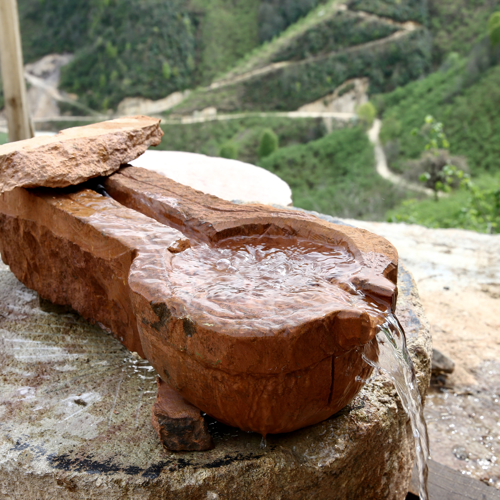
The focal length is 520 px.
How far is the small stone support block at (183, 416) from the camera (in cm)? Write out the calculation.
Opposite edges: (158, 376), (195, 450)
Physical span ~ 19.6 cm
Span in pixels = sqrt((195 - 158)**2 + (450 - 376)**2) = 83 px
Distance = focal length * physical span / span in pixels = 520 * 19.6 / 83 = 122.8 cm
